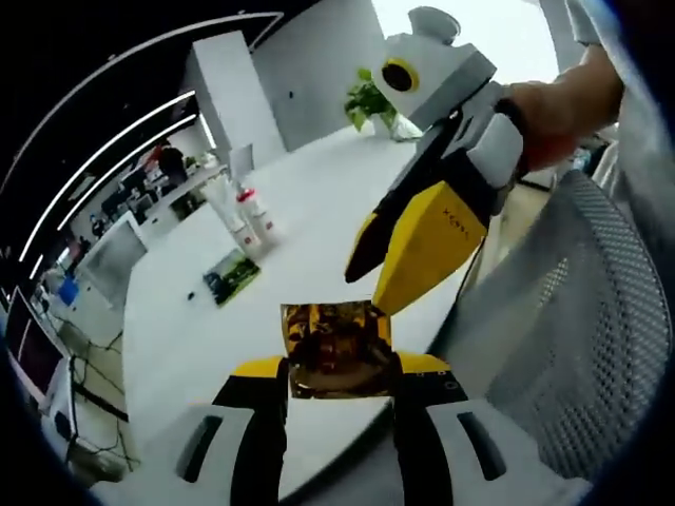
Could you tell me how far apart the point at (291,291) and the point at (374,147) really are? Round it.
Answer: 77 centimetres
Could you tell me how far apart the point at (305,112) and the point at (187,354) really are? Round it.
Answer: 341 centimetres
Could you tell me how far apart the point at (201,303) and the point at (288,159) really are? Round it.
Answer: 96 centimetres
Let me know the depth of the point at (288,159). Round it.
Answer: 113 centimetres
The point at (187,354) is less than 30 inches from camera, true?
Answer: yes
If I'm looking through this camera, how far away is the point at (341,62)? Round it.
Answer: 201 centimetres
